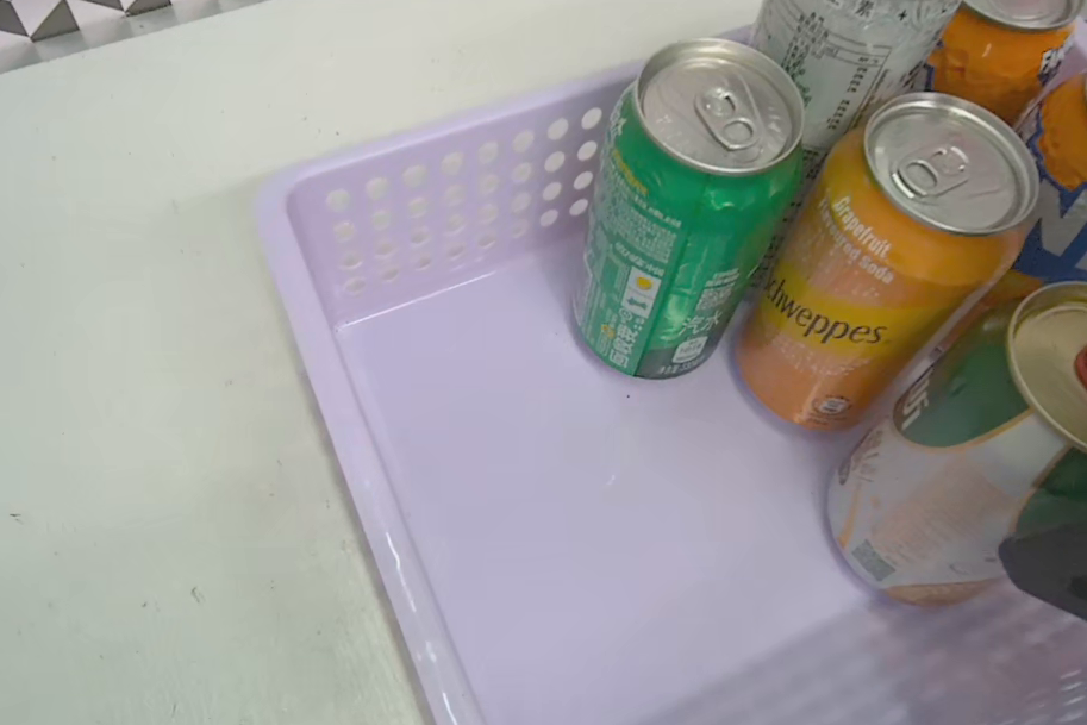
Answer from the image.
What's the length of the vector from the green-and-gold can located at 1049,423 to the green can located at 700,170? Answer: 11.4 cm
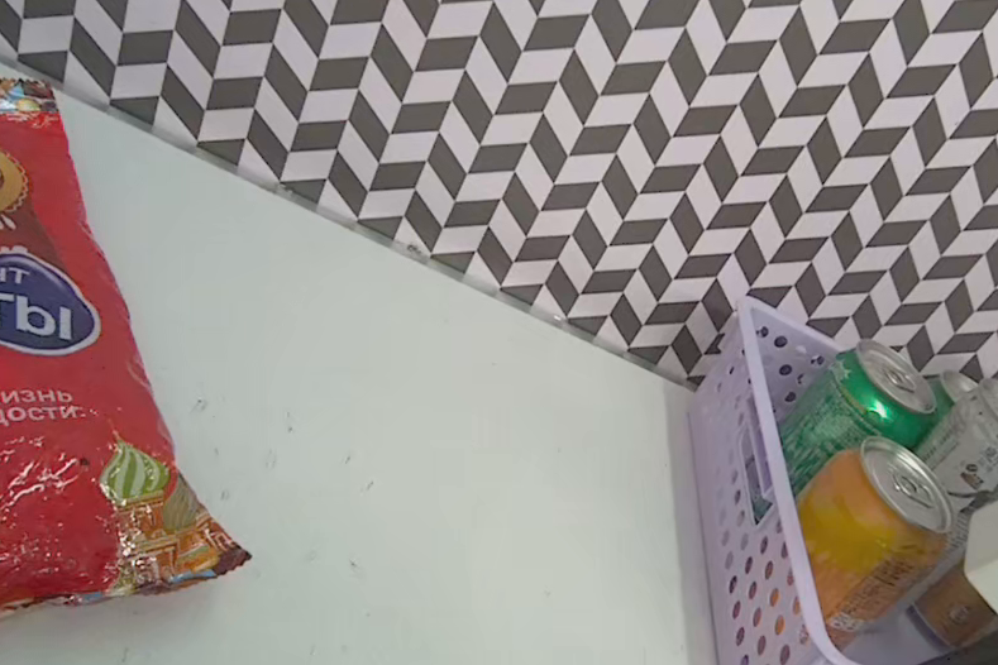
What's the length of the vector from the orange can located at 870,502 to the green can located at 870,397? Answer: 10.1 cm
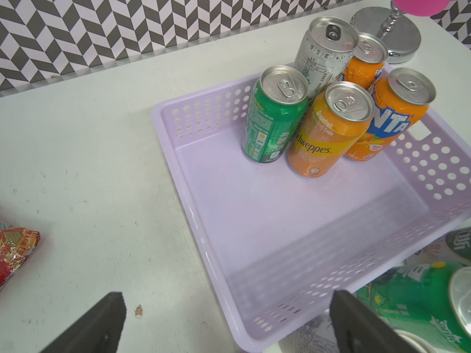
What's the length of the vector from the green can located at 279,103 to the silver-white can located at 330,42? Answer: 7.9 cm
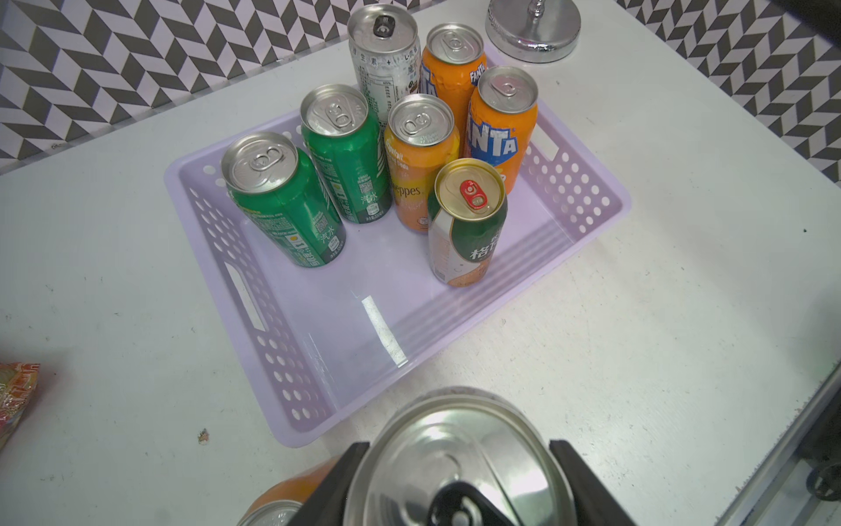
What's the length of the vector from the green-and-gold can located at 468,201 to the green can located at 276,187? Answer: 14.4 cm
